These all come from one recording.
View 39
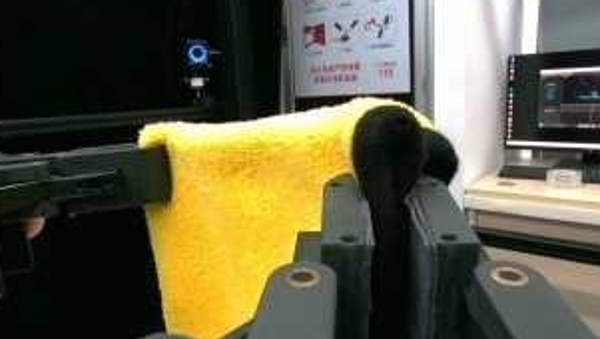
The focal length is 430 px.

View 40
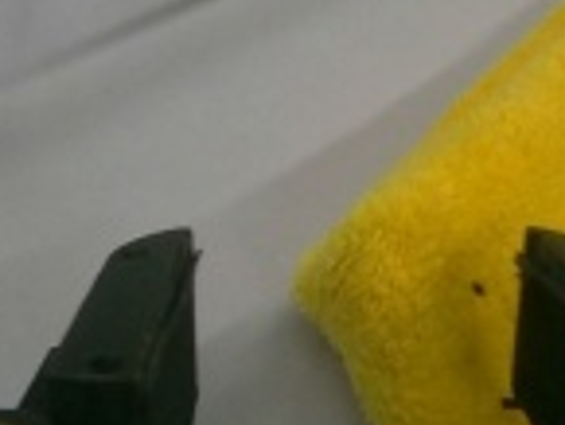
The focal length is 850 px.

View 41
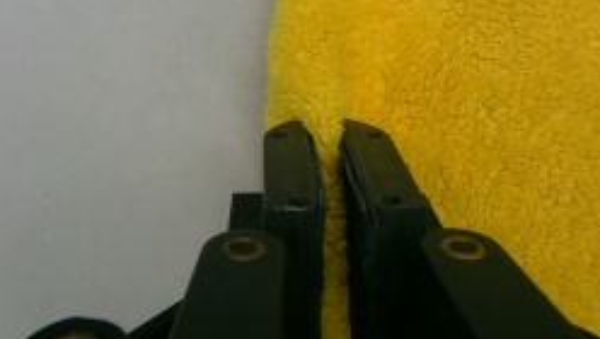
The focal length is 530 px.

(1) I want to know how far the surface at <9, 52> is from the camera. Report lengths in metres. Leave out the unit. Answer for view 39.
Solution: 1.15
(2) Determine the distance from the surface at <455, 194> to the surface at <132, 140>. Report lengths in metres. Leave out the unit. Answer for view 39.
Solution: 1.04
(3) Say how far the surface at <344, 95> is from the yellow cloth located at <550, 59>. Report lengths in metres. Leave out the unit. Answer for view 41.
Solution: 0.05
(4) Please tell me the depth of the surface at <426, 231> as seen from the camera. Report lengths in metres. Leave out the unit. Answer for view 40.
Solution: 0.10
